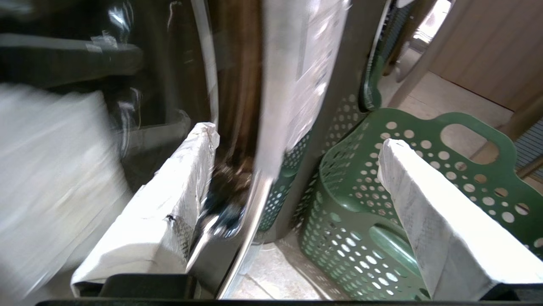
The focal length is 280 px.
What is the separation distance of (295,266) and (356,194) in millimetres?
231

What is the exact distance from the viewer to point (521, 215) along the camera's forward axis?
48.3 centimetres

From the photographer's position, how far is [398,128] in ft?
1.858

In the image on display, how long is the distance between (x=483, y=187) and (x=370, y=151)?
21.6 cm

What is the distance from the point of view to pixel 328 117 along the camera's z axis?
418 millimetres

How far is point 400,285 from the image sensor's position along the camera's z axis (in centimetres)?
39.5

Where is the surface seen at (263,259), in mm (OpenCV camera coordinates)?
(-16, 235, 640)

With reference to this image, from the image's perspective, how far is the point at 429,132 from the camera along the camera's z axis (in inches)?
21.08

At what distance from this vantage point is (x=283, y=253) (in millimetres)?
633

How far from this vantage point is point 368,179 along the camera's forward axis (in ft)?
2.164

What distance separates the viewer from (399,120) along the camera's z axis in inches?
21.93

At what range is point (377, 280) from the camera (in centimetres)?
43.1

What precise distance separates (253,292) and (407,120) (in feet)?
1.578

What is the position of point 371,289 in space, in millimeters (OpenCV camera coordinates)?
(172, 224, 467)

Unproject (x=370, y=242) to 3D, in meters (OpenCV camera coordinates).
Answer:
(0.140, 0.120, 0.386)

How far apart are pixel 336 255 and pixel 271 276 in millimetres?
204
